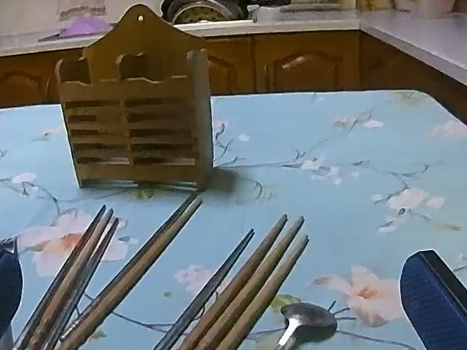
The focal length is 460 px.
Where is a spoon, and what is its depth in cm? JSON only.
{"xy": [308, 323], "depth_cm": 25.5}
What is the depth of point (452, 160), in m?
0.45
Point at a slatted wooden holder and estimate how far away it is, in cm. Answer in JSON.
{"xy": [136, 111], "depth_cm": 44.0}
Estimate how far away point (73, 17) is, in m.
2.02
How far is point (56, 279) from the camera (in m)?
0.32
